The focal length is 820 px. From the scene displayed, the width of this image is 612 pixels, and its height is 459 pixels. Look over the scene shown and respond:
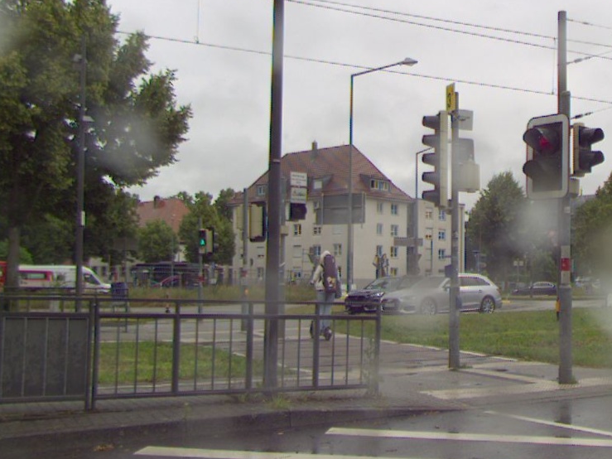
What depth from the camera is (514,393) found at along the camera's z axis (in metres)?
8.40

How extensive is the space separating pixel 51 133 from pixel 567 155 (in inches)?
874

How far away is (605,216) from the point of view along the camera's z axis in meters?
72.6

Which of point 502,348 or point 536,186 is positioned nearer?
point 536,186

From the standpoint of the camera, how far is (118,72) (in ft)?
101

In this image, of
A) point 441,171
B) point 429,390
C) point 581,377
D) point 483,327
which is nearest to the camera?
point 429,390

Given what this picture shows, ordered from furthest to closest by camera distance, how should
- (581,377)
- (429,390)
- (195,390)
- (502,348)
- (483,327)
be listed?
(483,327)
(502,348)
(581,377)
(429,390)
(195,390)

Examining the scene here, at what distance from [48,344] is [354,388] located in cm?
306

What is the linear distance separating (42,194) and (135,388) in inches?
1030

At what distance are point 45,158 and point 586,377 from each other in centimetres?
2282

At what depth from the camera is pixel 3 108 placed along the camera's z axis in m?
26.3

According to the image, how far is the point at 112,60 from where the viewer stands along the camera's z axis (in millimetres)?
30978

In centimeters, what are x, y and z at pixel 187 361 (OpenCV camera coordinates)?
(-164, 183, 1204)

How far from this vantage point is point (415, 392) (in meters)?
8.57

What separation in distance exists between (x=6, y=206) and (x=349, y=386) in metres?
23.9

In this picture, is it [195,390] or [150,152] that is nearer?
[195,390]

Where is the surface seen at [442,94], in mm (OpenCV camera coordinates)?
(2093, -1970, 12214)

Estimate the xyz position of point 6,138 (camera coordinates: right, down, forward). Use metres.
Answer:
(-10.11, -2.96, 30.12)

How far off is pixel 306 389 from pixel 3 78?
2011cm

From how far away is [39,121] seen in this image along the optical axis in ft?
95.7

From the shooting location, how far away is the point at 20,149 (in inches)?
1205

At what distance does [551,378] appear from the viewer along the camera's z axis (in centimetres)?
962

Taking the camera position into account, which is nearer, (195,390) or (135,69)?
(195,390)
